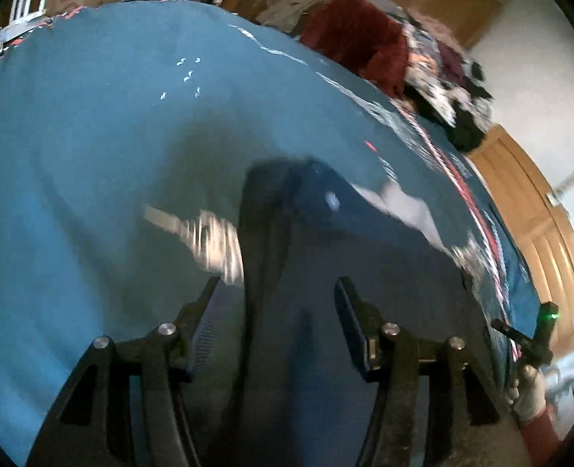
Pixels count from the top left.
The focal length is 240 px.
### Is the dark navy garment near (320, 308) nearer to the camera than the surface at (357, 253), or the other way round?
The dark navy garment near (320, 308)

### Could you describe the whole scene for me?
A camera with a strong wide-angle view looks across a blue covering with pale patterned areas, where a dark navy piece of clothing is spread out. Two black gripper fingers reach in from the bottom, and reddish and dark fabrics lie farther back. A hand is visible at the right edge.

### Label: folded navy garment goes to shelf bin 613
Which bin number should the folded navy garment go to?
Shelf bin 613

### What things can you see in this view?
A dark navy garment and other dark clothes on a blue bedspread, two black gripper fingers, and part of a person's hand at the right.

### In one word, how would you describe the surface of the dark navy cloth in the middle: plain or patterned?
Plain

